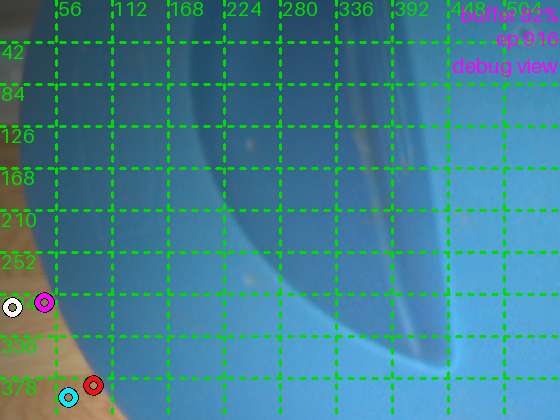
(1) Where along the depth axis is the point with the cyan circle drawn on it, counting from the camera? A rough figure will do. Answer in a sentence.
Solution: I'd say 351 mm.
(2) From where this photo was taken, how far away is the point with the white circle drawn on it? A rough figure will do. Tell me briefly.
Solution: 361 mm or so.
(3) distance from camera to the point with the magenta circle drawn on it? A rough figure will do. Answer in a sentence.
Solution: The depth is 362 mm.
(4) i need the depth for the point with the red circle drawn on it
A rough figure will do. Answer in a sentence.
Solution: The depth is 353 mm.
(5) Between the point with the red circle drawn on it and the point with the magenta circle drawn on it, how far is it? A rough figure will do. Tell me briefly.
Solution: Around 48 mm, point to point.
